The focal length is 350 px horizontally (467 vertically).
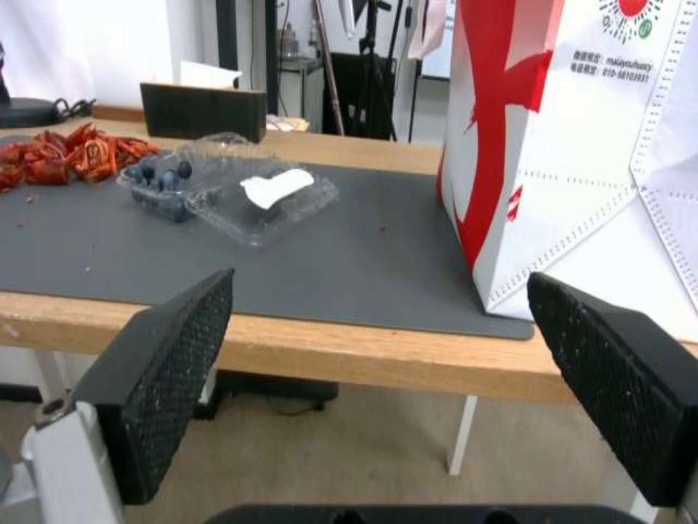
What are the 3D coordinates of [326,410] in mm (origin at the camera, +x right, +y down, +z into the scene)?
(-88, 394, 1291)

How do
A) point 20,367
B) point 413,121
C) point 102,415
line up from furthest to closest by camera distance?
point 413,121 > point 20,367 > point 102,415

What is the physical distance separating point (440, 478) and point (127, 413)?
1.21 meters

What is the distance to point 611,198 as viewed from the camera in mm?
258

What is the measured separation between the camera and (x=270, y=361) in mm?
264

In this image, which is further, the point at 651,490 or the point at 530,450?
the point at 530,450

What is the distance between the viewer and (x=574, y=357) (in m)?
0.10

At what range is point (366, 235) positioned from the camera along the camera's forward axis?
16.44 inches

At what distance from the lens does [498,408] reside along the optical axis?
137.5 centimetres

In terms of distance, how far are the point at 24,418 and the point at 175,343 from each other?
1574 mm

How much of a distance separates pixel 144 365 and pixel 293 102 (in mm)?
1896

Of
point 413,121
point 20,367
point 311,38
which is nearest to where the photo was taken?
point 20,367

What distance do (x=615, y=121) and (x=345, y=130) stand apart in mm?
2721

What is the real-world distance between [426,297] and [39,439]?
0.932 feet

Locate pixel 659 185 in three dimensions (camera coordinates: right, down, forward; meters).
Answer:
(0.220, -0.044, 0.251)

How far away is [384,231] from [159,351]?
1.174 ft

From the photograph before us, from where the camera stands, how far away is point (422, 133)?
295.9 cm

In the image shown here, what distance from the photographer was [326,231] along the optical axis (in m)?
0.42

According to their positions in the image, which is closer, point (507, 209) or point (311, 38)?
point (507, 209)

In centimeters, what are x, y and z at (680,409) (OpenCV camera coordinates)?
(6.3, 2.0, 6.8)

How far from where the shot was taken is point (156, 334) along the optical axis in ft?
0.29

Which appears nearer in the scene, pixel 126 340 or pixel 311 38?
pixel 126 340

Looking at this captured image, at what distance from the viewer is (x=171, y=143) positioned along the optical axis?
0.70m
